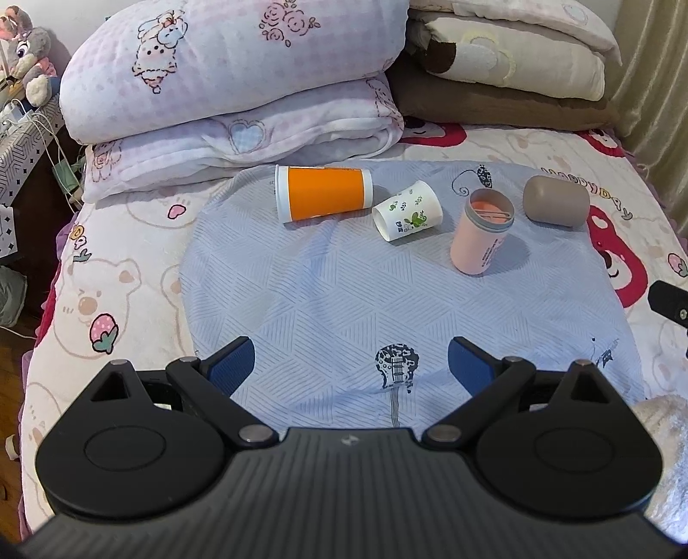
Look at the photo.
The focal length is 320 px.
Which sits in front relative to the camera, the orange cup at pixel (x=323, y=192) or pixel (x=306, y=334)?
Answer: pixel (x=306, y=334)
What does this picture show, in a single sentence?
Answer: It shows a two-fingered black gripper above a bed where a few cups and containers sit on a pale blue cloth, with folded bedding piled behind them.
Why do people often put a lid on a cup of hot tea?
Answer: To keep it warm and prevent spills
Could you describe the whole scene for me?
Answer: A black gripper with two blue-tipped fingers reaches over a bed with a cartoon-print cover and a pale blue cloth laid on top. On the cloth are an orange cup lying on its side, a small white paper cup with a green leaf print, an upright pink container and a brownish rounded object. Folded bedding and pillows are stacked at the far end, with a curtain on the right and plush toys on the left.
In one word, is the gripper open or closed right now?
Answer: Open
